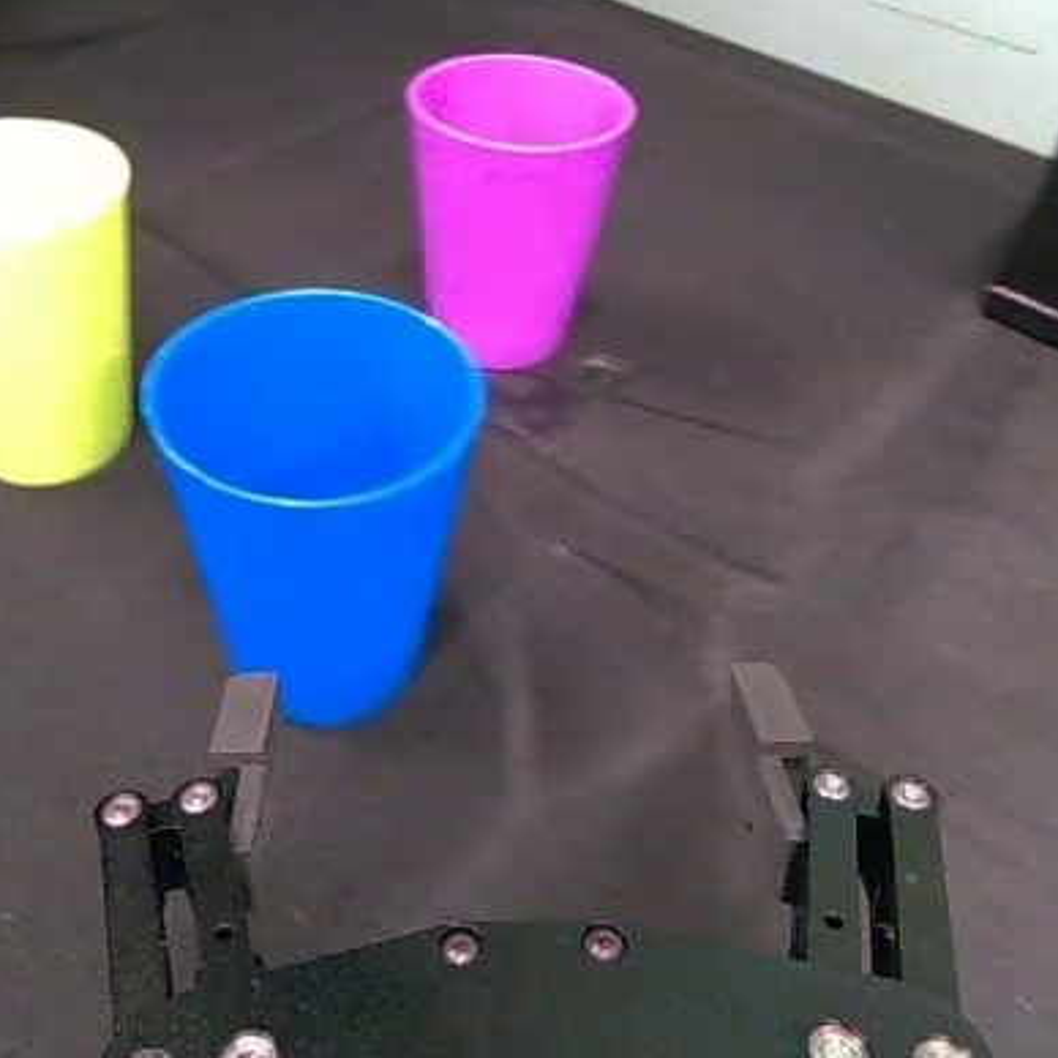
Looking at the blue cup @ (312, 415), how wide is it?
In reality, the blue cup @ (312, 415) is 0.057 m wide.
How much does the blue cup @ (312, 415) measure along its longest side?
End to end, the blue cup @ (312, 415) spans about 0.088 m.
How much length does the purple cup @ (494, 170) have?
The true length of the purple cup @ (494, 170), not its pixel size, is 0.097 m.
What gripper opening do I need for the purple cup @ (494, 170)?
Side to side, the width of the purple cup @ (494, 170) is about 0.053 m.
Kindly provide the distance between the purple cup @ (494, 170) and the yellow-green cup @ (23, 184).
The distance from the purple cup @ (494, 170) to the yellow-green cup @ (23, 184) is 0.124 m.
